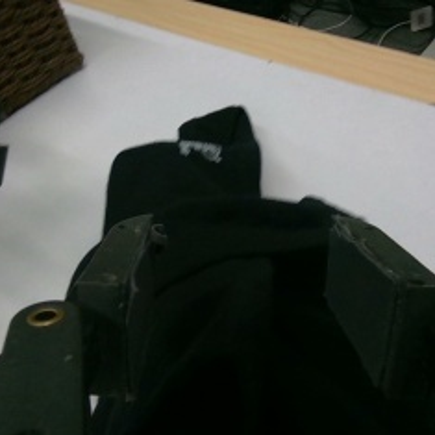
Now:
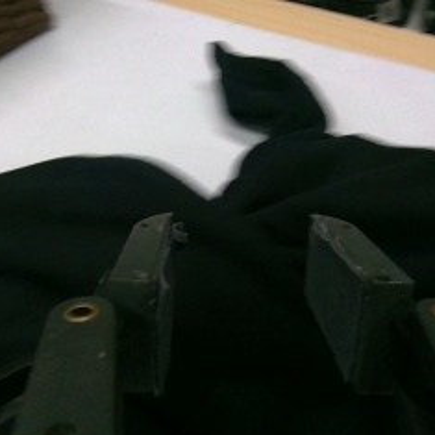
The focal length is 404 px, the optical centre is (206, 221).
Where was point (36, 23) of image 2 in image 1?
[65, 63]
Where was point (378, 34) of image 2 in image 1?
[423, 70]
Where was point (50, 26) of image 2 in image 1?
[78, 68]
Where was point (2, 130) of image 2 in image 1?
[32, 183]
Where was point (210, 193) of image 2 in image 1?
hidden
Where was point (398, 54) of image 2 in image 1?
out of view
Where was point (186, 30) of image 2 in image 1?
[218, 70]
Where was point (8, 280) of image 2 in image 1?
hidden
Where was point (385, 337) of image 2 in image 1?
on the gripper
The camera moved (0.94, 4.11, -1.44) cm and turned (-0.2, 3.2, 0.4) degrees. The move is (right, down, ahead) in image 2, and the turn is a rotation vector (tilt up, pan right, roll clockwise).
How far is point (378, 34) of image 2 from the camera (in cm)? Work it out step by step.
Match in image 1: (423, 70)
Lens distortion: small
Corrected for the turn = (423, 70) rotated by (0.2, -3.2, -0.4) degrees = (394, 71)
Disparity in y = 71 - 34 = 37 px
Pixels from centre = 71 - 221 = -150 px
Depth = (focal length × move down - pixels from centre × move ahead) / disparity = (404 × 4.11 - (-150) × (-1.44)) / 37 = (1660.44 - 216) / 37 = 1444.44 / 37 = 39.0 cm
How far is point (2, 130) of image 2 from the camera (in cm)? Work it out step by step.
Match in image 1: (32, 183)
Lens distortion: small
Corrected for the turn = (32, 183) rotated by (0.2, -3.2, -0.4) degrees = (4, 182)
Disparity in y = 182 - 130 = 52 px
Pixels from centre = 182 - 221 = -39 px
Depth = (focal length × move down - pixels from centre × move ahead) / disparity = (404 × 4.11 - (-39) × (-1.44)) / 52 = (1660.44 - 56.16) / 52 = 1604.28 / 52 = 30.9 cm
